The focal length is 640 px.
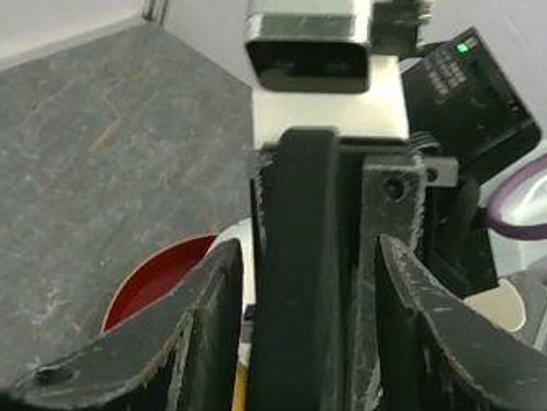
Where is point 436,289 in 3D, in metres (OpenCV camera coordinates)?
(0.028, 0.014, 0.107)

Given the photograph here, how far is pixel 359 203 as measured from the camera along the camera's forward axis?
8.97 inches

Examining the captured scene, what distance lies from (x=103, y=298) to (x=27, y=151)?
209 millimetres

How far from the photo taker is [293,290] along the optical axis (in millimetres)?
105

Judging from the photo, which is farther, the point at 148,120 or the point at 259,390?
the point at 148,120

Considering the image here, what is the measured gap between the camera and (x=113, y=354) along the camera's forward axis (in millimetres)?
84

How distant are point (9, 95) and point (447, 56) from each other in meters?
0.61

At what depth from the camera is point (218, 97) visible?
0.90m

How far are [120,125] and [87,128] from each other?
1.58 inches

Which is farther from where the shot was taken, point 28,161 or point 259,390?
point 28,161

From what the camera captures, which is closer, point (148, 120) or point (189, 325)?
point (189, 325)

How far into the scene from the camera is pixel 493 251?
0.35 meters

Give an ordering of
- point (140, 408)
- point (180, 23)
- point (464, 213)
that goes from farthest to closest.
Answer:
point (180, 23) → point (464, 213) → point (140, 408)

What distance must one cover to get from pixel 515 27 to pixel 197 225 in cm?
44.6

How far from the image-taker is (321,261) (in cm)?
10.8

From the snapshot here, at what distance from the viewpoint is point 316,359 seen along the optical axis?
9.8cm

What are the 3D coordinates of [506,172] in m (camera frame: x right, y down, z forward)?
(0.129, -0.018, 0.345)

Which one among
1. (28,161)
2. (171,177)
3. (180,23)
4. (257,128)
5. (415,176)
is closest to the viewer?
(415,176)

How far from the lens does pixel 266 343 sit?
3.95 inches

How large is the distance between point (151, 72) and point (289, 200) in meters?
0.81

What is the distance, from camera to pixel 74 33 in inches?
35.54

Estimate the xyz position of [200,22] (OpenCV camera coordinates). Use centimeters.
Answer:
(-11.3, -28.7, 99.6)

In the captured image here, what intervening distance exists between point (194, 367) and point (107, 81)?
0.80 metres
